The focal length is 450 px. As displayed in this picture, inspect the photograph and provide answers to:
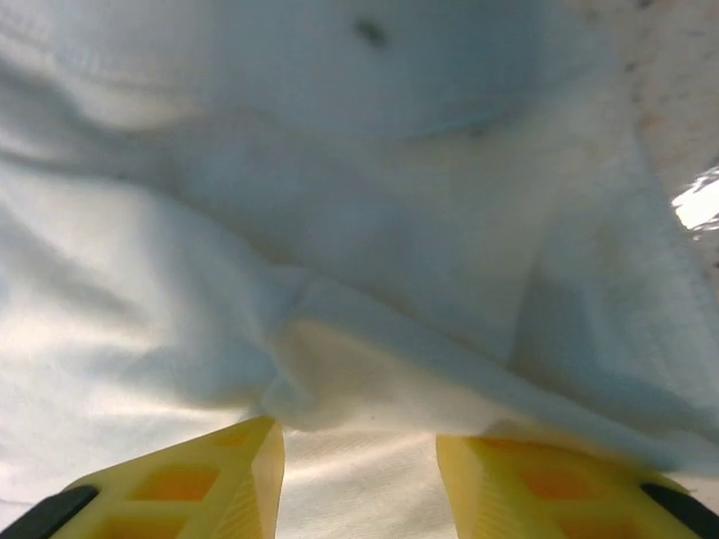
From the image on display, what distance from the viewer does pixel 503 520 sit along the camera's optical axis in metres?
0.061

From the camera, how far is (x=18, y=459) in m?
0.155

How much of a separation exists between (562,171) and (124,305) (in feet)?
0.299

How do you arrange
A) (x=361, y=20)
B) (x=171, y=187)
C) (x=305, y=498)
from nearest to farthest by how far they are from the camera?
(x=361, y=20) → (x=171, y=187) → (x=305, y=498)

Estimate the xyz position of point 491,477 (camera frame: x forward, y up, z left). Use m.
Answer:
(0.067, -0.031, -0.020)

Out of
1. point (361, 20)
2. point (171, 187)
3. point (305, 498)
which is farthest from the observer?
point (305, 498)

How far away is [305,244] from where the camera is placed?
79 millimetres

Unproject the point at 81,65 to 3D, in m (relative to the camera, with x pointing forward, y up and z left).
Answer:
(0.075, 0.034, 0.047)

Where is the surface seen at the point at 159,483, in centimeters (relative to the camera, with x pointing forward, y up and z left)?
(6.9, -3.3, 3.1)

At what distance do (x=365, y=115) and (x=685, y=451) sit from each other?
74 mm

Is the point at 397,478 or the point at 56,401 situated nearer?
the point at 397,478

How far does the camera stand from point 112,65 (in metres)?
0.074

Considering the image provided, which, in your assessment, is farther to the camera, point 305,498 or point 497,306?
point 305,498

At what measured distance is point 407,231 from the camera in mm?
73

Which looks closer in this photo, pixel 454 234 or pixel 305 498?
pixel 454 234

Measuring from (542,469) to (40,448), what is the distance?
15.6 centimetres

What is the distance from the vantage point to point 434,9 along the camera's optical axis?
5.7 cm

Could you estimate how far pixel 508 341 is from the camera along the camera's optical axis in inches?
3.00

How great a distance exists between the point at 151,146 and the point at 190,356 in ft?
0.149

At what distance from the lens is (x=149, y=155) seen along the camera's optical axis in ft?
0.259

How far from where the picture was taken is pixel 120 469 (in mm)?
68

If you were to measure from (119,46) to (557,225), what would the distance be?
0.074 meters

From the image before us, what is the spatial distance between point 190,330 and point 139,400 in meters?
0.030
